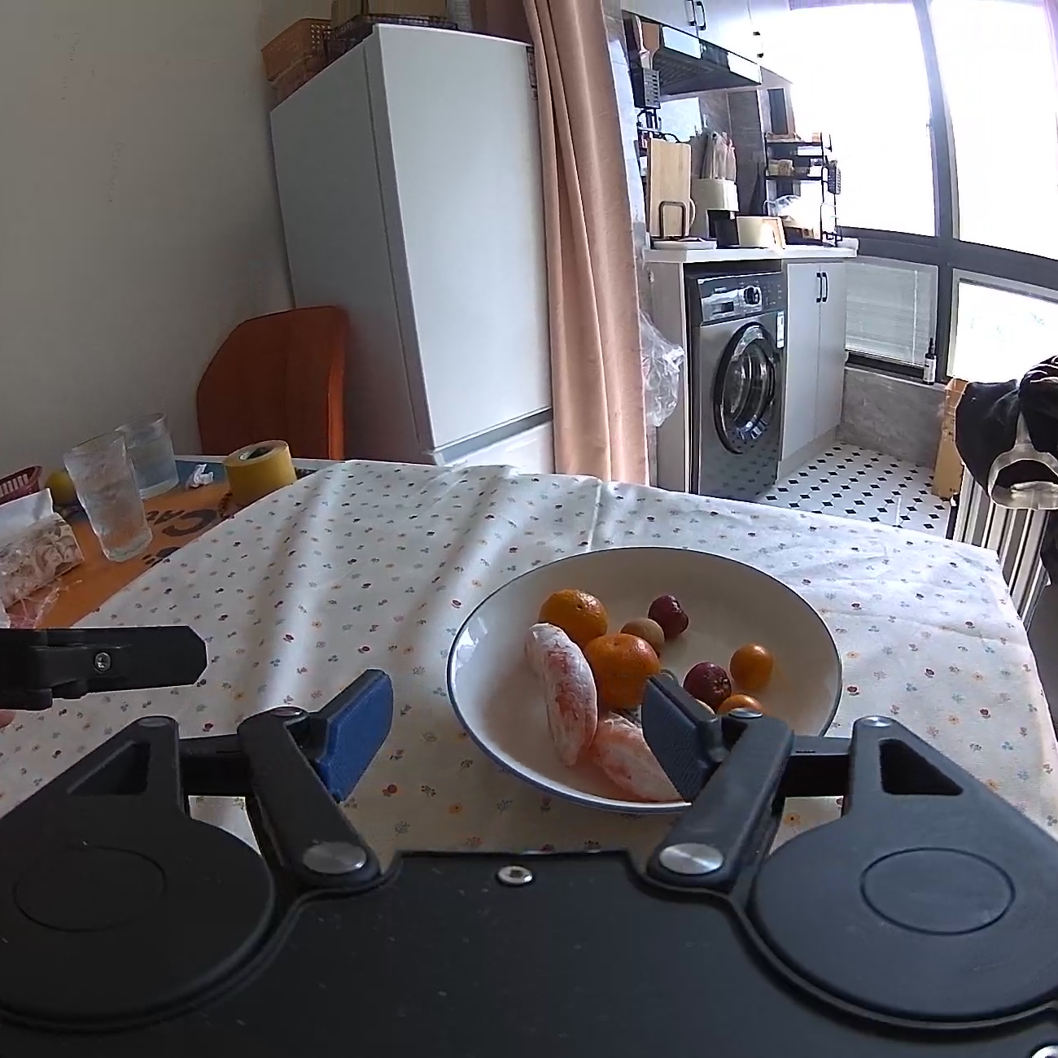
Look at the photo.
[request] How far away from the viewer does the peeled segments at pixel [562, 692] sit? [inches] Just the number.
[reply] 11.0
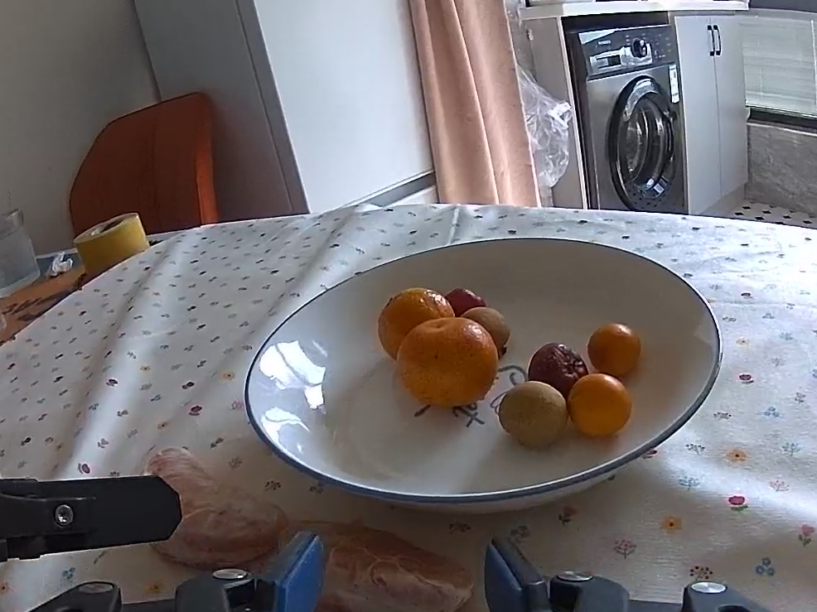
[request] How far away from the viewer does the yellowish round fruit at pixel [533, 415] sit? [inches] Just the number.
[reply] 9.4
